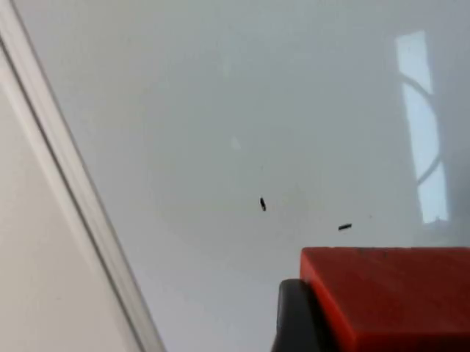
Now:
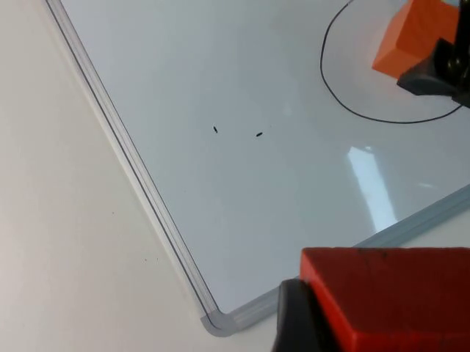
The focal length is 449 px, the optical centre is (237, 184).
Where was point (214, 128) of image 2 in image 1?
[261, 201]
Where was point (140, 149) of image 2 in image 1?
[108, 215]
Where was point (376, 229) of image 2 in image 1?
out of view
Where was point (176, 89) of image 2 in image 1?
[197, 110]
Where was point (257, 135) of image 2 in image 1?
[340, 228]
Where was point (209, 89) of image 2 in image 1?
[265, 122]
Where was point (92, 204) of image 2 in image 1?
[9, 293]
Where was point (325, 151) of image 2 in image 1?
hidden
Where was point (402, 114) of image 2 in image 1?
out of view
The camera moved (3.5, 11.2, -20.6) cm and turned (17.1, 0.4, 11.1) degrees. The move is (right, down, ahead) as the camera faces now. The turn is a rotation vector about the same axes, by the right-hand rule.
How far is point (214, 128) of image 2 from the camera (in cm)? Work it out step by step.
Same point in image 1: (261, 201)
Lens distortion: small
Corrected for the turn = (261, 201) rotated by (-17.1, -0.4, -11.1) degrees = (276, 335)
Parallax in y = 335 - 128 = 207 px
Pixels from centre = 335 - 184 = 151 px
Depth = (focal length * move down - pixels from centre * move ahead) / parallax = (449 * 11.2 - 151 * (-20.6)) / 207 = (5028.8 - (-3110.6)) / 207 = 8139.4 / 207 = 39.3 cm
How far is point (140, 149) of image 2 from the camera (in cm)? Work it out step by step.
Same point in image 1: (108, 215)
Lens distortion: small
Corrected for the turn = (108, 215) rotated by (-17.1, -0.4, -11.1) degrees = (117, 384)
Parallax in y = 384 - 149 = 235 px
Pixels from centre = 384 - 184 = 200 px
Depth = (focal length * move down - pixels from centre * move ahead) / parallax = (449 * 11.2 - 200 * (-20.6)) / 235 = (5028.8 - (-4120)) / 235 = 9148.8 / 235 = 38.9 cm
